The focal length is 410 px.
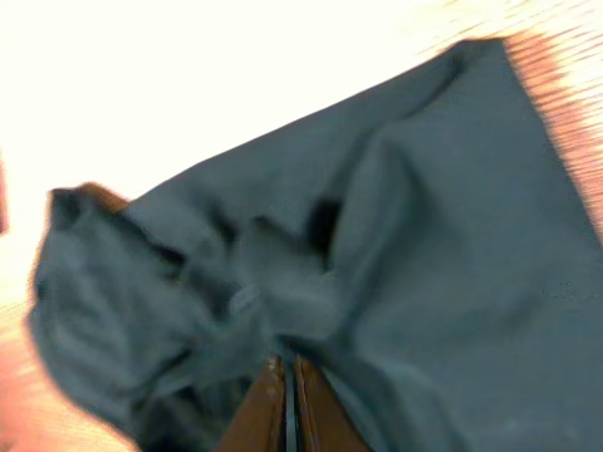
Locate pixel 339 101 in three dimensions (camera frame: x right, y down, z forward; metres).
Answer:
(0.018, -0.060, 0.195)

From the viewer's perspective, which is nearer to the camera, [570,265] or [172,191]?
[570,265]

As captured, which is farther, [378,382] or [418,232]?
[378,382]

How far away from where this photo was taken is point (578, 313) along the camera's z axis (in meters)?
0.167

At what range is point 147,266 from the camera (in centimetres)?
26.9

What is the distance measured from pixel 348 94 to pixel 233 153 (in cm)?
7.6

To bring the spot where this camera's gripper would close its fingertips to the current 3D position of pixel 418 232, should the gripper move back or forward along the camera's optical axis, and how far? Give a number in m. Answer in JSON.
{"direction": "forward", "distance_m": 0.094}

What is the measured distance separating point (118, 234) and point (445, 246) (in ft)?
0.690

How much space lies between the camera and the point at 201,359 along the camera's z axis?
0.267 metres

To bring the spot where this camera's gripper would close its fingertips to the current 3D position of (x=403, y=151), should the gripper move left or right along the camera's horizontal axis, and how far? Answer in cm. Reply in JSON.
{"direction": "right", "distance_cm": 4.6}

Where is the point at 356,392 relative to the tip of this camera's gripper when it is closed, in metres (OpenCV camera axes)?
(0.031, 0.057, 0.130)

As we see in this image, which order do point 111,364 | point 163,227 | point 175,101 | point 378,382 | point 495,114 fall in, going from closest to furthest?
point 495,114
point 378,382
point 175,101
point 163,227
point 111,364

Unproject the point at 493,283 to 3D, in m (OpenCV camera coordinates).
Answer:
(0.084, 0.025, 0.178)

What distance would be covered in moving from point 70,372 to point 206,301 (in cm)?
16.4

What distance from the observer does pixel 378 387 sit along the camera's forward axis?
0.220 meters

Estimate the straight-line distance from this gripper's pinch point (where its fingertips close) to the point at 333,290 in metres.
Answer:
0.116

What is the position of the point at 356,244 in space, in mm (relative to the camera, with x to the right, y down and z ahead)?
(27, 9, 200)

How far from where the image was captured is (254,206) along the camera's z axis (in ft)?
0.761

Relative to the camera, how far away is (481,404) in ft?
0.640

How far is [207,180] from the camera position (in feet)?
0.803

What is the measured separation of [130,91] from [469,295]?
231mm

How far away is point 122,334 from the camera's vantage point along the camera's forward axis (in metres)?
0.279

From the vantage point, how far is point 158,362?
0.888 feet

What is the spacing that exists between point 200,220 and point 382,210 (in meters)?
0.118

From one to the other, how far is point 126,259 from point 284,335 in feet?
0.407

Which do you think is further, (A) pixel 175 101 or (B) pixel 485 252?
(A) pixel 175 101

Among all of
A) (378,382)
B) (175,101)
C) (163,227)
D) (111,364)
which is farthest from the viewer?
(111,364)
